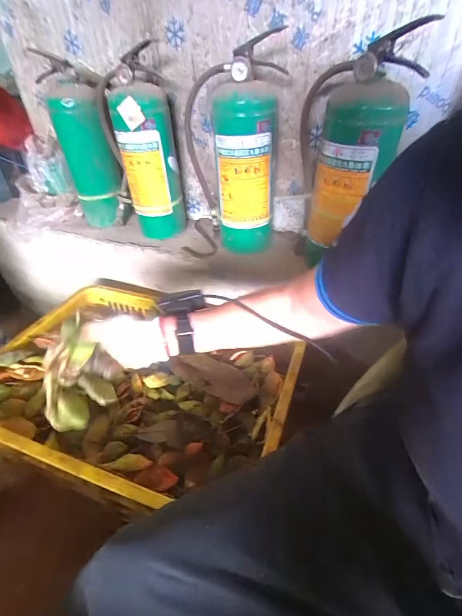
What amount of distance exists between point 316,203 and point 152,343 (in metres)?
0.418

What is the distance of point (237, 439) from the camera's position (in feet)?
1.875

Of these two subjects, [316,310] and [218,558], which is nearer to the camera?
[218,558]

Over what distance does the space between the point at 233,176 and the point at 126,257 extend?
40.1 centimetres

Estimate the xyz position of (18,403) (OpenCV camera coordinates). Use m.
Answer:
(-0.422, 0.190, 0.614)

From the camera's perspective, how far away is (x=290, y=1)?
0.556 metres

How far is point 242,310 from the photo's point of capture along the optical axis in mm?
446

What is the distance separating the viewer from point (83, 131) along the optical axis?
777 mm

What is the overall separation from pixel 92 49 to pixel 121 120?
1.022 feet

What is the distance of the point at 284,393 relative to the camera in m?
0.563

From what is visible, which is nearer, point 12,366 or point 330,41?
point 330,41

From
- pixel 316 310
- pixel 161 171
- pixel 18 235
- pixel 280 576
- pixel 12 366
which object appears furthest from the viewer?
pixel 18 235

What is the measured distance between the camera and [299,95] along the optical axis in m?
0.633

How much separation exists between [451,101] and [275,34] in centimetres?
34.7

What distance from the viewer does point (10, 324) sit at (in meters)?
1.533

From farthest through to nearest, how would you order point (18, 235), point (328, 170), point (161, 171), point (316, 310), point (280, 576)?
1. point (18, 235)
2. point (161, 171)
3. point (328, 170)
4. point (316, 310)
5. point (280, 576)

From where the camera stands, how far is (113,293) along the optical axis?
2.807 feet

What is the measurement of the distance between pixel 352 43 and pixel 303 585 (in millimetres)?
817

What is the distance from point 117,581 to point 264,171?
0.688m

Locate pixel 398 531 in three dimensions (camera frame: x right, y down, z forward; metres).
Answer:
(0.170, 0.227, 0.314)

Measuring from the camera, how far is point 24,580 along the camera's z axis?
2.186 ft

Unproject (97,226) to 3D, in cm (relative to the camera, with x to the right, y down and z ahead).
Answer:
(-40.7, -24.8, 94.2)

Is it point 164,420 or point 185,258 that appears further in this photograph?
point 185,258
